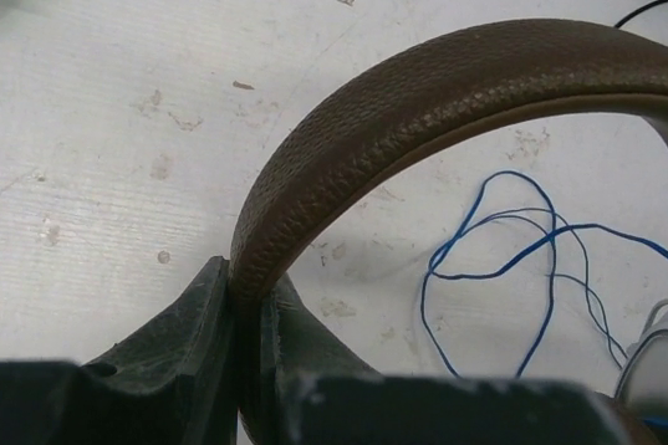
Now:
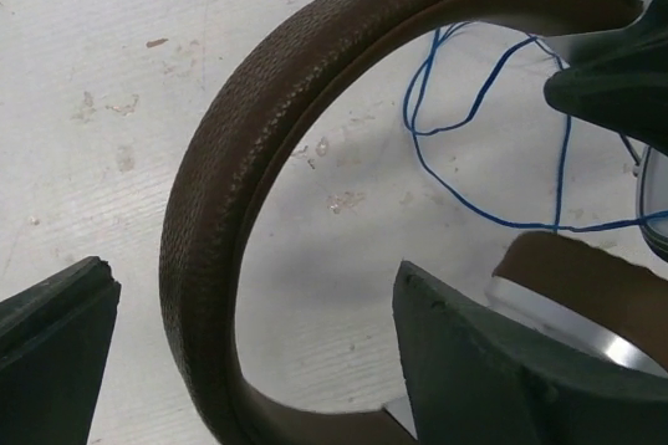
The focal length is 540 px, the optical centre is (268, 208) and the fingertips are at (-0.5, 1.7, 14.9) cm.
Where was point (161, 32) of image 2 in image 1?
[250, 80]
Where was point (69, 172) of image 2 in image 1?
[101, 150]
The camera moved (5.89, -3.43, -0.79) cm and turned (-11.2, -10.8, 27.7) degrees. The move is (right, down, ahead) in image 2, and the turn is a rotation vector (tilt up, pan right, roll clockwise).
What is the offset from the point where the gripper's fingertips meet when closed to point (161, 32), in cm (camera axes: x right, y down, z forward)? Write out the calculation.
In image 1: (250, 80)
Lens distortion: small
Corrected for the turn = (250, 80) rotated by (11.2, 10.8, -27.7) degrees = (263, -34)
Shift in x = 263 − 161 = 102 px
Pixels from centre = 263 − 268 = -5 px
Depth = (focal length × move right − pixels from centre × move ahead) / shift = (540 × 5.89 − (-5) × (-0.79)) / 102 = (3180.6 − 3.95) / 102 = 3176.65 / 102 = 31.1 cm
Right of the camera = (x − centre x) × depth / focal length = (161 − 268) × 31.1 / 540 = -6.2 cm
Down from the camera = (y − centre y) × depth / focal length = (32 − 208) × 31.1 / 540 = -10.1 cm
Offset = (right, down, depth) − fingertips = (-6.2, -10.1, 31.1) − (-0.5, 1.7, 14.9) = (-5.7, -11.8, 16.2) cm
Would the fingertips close on that exact spot? no
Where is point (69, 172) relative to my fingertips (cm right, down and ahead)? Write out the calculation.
In image 1: (101, 150)
Lens distortion: small
Corrected for the turn = (101, 150) rotated by (11.2, 10.8, -27.7) degrees = (169, 109)
Shift in x = 169 − 69 = 100 px
Pixels from centre = 169 − 268 = -99 px
Depth = (focal length × move right − pixels from centre × move ahead) / shift = (540 × 5.89 − (-99) × (-0.79)) / 100 = (3180.6 − 78.21) / 100 = 3102.39 / 100 = 31.0 cm
Right of the camera = (x − centre x) × depth / focal length = (69 − 268) × 31.0 / 540 = -11.4 cm
Down from the camera = (y − centre y) × depth / focal length = (172 − 208) × 31.0 / 540 = -2.1 cm
Offset = (right, down, depth) − fingertips = (-11.4, -2.1, 31.0) − (-0.5, 1.7, 14.9) = (-10.9, -3.8, 16.1) cm
Would the fingertips close on that exact spot? no
